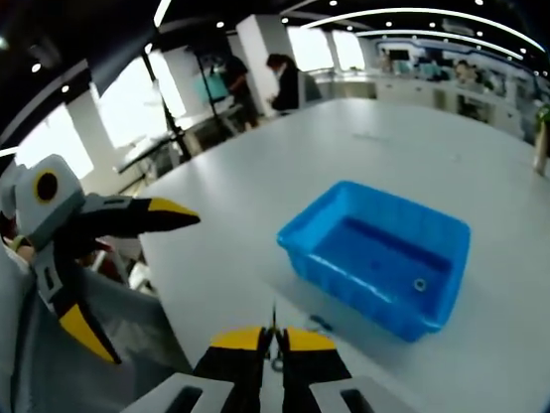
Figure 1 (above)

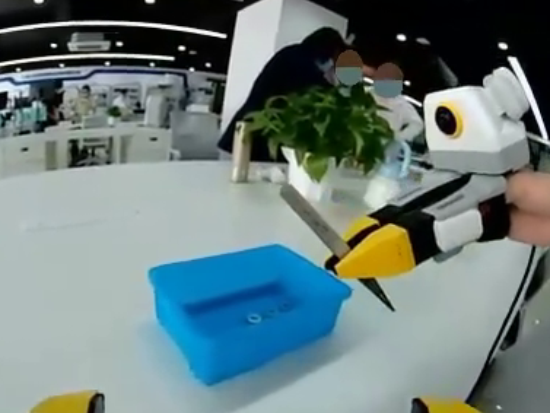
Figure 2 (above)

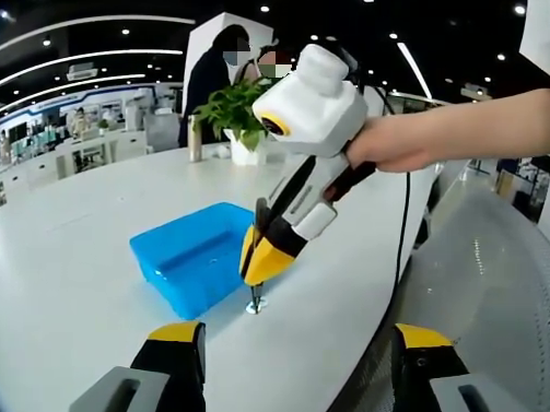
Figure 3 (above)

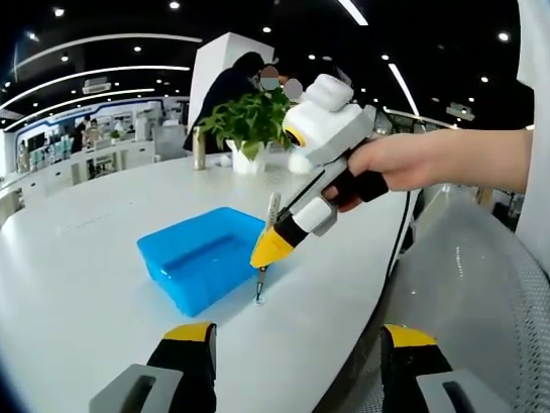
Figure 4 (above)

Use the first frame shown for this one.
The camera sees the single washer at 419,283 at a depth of 17 cm.
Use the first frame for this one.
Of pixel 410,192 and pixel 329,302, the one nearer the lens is pixel 329,302.
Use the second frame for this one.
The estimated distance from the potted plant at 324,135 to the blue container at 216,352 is 62 cm.
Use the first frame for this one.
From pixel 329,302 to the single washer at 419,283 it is 10 cm.
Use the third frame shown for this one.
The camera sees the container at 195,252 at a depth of 32 cm.
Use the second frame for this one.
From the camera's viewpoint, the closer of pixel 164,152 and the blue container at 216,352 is the blue container at 216,352.
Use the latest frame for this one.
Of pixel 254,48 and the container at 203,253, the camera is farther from pixel 254,48.
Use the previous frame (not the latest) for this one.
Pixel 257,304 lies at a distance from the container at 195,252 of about 13 cm.
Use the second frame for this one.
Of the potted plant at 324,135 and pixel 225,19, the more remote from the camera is pixel 225,19.
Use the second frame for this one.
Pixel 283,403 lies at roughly 21 cm from the camera.
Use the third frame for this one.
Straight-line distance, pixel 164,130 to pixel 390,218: 259 cm.
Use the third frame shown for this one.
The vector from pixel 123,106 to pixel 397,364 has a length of 578 cm.
